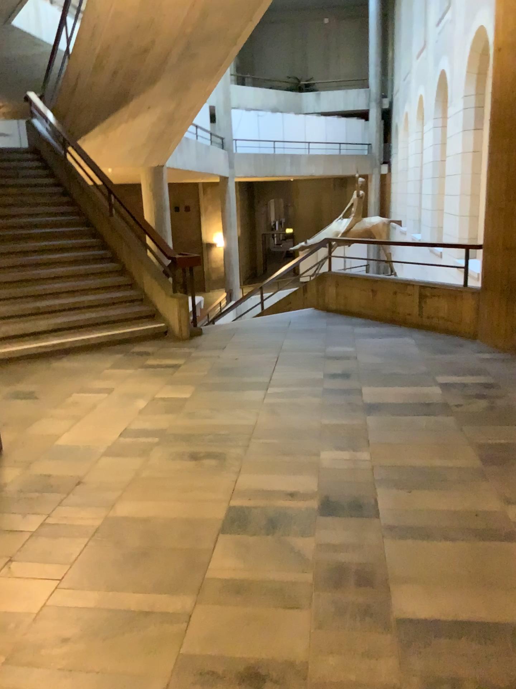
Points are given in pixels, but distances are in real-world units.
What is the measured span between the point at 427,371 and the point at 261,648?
3335 mm

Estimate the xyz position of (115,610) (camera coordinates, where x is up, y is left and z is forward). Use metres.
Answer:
(-1.06, 0.55, 2.22)

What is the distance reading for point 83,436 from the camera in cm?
388

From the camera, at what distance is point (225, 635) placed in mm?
2070

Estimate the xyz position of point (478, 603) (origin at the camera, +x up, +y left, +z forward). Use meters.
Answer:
(-1.00, -0.84, 2.17)

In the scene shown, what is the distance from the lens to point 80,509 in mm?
2959

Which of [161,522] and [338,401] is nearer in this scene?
[161,522]

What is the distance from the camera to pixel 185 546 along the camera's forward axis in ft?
8.58

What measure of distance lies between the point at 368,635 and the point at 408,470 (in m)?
1.28

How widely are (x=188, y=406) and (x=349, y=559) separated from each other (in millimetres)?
2139

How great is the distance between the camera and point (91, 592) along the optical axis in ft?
7.64

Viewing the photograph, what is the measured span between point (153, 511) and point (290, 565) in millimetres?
817

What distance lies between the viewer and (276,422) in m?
3.97

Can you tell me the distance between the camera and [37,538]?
2.71 meters

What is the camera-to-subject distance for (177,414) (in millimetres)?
4188

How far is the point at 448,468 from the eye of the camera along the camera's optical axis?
3.22m

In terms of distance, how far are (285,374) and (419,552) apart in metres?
2.61

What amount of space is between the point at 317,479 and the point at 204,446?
0.82 m

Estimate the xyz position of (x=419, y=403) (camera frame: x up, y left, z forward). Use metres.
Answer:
(-0.48, -1.18, 4.17)
